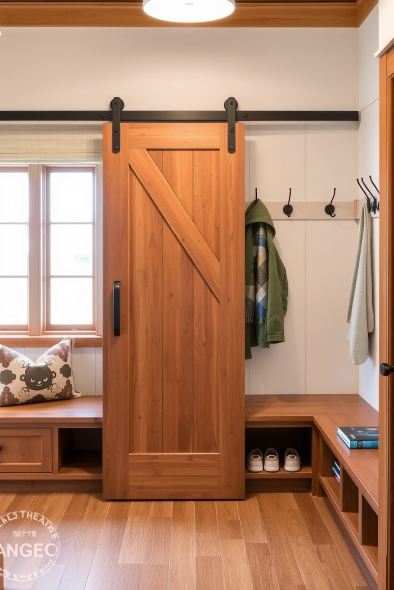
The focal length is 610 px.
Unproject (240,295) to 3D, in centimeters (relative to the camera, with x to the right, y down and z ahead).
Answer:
(24, 0, 332)

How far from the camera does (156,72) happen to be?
3670 millimetres

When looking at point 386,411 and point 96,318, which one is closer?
point 386,411

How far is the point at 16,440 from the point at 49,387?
1.27ft

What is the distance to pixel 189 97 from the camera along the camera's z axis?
3677 mm

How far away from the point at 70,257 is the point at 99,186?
0.49m

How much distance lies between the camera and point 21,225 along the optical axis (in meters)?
3.90

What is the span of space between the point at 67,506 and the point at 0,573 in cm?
87

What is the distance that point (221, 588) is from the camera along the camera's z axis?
2.43 metres

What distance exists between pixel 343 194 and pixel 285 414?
4.60ft

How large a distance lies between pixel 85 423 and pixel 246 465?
38.4 inches

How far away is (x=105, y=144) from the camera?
329 cm

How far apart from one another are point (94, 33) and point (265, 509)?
2936 mm

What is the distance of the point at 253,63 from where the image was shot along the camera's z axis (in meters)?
3.69

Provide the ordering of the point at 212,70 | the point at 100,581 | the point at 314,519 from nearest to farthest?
the point at 100,581 < the point at 314,519 < the point at 212,70

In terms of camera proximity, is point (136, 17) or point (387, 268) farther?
point (136, 17)

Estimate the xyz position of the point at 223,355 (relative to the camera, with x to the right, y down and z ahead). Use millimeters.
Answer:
(145, 332, 3312)

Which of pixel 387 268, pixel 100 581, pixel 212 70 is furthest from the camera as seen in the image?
pixel 212 70

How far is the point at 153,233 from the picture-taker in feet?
10.9

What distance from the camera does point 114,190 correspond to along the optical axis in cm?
328

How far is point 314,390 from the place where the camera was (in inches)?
150

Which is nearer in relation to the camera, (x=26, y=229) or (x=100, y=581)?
(x=100, y=581)

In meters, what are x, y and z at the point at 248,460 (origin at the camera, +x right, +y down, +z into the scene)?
(0.30, 0.96, 3.54)
